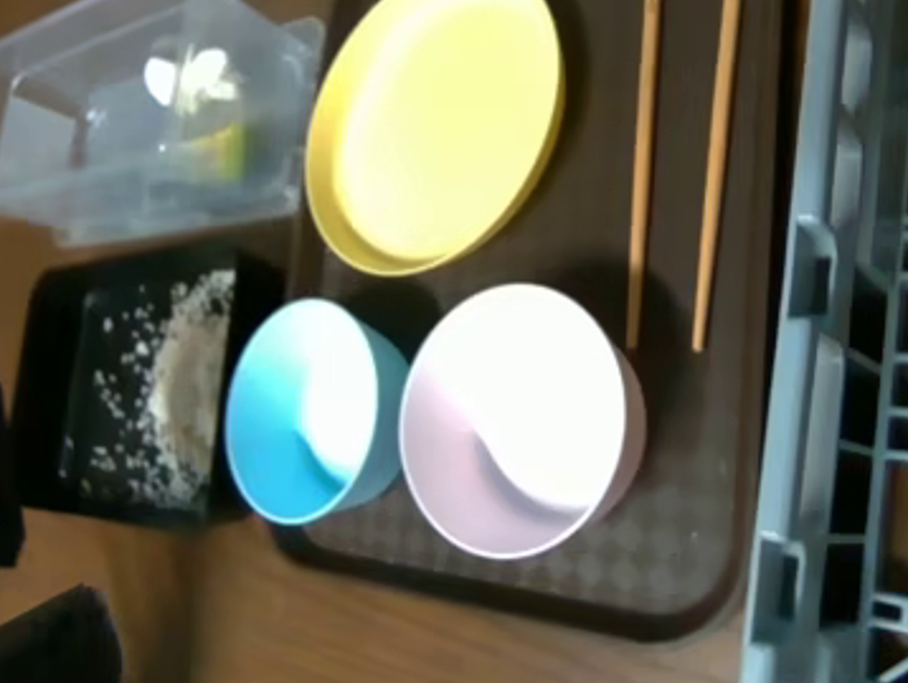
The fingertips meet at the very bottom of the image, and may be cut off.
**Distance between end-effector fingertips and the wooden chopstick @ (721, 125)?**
0.320 meters

